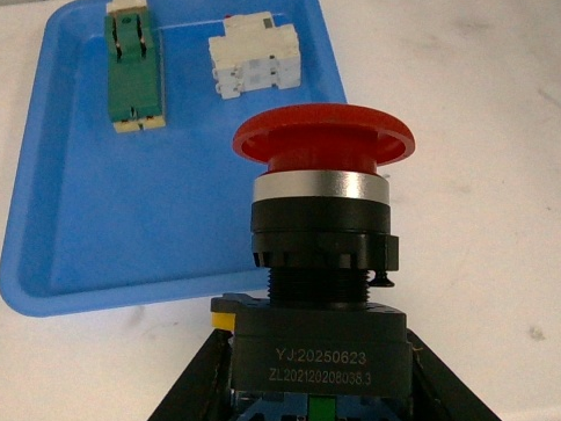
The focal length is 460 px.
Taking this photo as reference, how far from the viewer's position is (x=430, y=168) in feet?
1.244

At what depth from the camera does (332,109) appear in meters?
0.080

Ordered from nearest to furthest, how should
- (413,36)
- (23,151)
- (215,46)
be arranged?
(23,151) → (215,46) → (413,36)

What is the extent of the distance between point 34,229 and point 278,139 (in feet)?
0.997

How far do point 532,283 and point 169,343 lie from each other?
0.839 feet

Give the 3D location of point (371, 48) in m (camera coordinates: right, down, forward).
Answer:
(0.087, -0.156, 0.455)

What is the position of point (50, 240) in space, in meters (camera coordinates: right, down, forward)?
(-0.175, 0.023, 0.343)

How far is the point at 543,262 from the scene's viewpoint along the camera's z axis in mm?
334

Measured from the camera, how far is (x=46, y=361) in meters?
0.303

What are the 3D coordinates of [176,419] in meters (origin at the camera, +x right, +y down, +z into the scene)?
(-0.015, 0.031, 0.067)

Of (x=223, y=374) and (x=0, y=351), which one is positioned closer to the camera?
(x=223, y=374)

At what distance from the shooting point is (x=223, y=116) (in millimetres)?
407

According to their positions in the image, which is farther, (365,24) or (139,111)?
(365,24)

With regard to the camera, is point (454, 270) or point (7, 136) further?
point (7, 136)

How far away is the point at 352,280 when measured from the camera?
0.266ft

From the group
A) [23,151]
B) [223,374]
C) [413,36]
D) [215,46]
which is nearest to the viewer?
[223,374]

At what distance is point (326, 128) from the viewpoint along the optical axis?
8.0cm

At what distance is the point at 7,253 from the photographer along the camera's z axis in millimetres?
306

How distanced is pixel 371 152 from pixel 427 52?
406 mm

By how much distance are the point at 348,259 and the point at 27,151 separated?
13.76 inches

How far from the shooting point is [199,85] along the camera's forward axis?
42.7 cm

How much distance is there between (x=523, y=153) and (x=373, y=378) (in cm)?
36.8

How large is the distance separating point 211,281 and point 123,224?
102 mm
